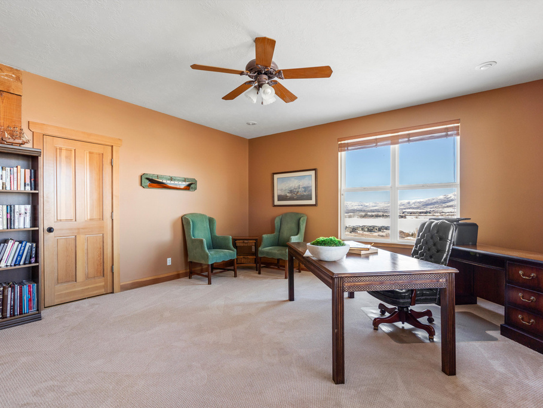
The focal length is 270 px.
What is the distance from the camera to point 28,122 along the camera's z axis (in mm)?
3169

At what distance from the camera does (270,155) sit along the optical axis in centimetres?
588

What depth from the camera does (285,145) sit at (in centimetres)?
568

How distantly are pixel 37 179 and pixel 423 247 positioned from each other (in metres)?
4.13

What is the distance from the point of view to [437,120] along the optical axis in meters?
4.01

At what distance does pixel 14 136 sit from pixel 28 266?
138 cm

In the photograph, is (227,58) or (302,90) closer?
(227,58)

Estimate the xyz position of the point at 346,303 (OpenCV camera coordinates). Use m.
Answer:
(0.93, 1.24, 3.42)

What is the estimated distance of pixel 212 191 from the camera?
543 cm

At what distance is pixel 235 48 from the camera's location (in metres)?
2.67

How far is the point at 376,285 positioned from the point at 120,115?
4059 millimetres

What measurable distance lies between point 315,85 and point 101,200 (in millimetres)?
3272

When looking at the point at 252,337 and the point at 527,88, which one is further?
the point at 527,88

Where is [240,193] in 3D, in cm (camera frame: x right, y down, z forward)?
(-68, -23, 606)

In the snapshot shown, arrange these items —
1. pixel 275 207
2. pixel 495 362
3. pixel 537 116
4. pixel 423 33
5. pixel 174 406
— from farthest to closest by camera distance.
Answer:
pixel 275 207 → pixel 537 116 → pixel 423 33 → pixel 495 362 → pixel 174 406

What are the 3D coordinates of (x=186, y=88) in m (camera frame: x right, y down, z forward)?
(-1.10, -1.50, 3.59)

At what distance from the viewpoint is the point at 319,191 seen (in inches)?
206

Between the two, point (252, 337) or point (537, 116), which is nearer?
point (252, 337)

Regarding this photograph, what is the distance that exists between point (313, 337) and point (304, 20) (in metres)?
2.76

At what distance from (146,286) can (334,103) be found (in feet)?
13.1

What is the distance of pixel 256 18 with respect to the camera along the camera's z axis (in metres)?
2.26

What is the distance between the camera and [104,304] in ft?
11.2

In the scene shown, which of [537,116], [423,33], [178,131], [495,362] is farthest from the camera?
[178,131]
